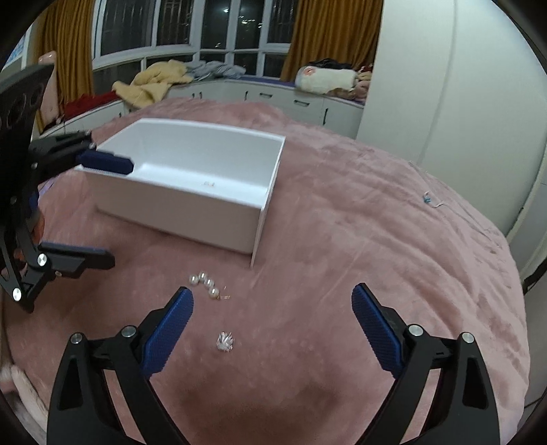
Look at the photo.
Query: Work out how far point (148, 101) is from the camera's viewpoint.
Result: 1155 millimeters.
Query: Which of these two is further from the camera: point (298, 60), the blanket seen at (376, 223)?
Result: Point (298, 60).
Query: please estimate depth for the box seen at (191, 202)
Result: 212 millimeters.
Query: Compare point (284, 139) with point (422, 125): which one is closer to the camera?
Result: Point (284, 139).
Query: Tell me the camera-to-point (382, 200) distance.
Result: 371 millimeters.
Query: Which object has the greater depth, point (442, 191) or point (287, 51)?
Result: Point (287, 51).
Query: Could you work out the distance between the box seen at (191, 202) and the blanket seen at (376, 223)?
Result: 291 millimeters.
